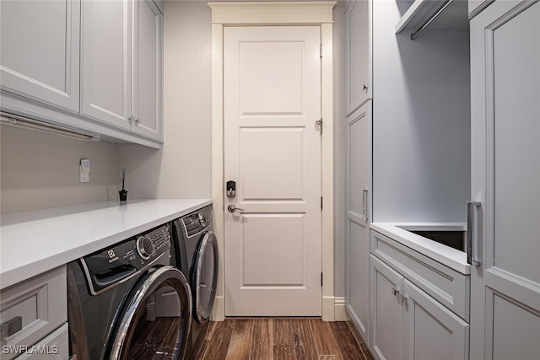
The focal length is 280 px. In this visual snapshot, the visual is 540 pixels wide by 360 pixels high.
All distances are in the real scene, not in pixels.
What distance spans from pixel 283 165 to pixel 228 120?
558 mm

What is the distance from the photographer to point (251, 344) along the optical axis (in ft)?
5.94

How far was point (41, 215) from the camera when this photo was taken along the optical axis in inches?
47.6

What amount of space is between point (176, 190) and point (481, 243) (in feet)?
6.40

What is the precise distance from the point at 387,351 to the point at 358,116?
133cm

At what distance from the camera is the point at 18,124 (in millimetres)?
1015

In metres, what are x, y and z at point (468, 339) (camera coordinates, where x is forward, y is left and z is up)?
(0.85, -0.61, -0.49)

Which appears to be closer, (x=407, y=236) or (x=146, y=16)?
(x=407, y=236)

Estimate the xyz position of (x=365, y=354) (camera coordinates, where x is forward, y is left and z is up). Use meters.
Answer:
(1.72, -0.60, -1.09)

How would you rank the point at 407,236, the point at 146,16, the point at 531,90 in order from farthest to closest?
the point at 146,16, the point at 407,236, the point at 531,90

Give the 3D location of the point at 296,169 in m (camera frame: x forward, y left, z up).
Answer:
(2.14, -0.21, 0.08)

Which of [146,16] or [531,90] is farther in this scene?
[146,16]

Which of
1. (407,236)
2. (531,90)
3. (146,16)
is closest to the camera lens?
(531,90)

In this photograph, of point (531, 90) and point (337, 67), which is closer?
point (531, 90)

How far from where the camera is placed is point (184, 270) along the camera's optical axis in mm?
1385

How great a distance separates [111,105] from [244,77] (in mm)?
1030

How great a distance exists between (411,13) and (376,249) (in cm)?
121

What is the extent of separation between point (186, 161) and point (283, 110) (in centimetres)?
88

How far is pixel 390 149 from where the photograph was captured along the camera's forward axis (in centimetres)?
156

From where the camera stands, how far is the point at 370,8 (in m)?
1.58

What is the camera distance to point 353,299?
1.93 m

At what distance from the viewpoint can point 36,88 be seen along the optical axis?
973mm

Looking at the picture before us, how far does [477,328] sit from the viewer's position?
0.82 meters
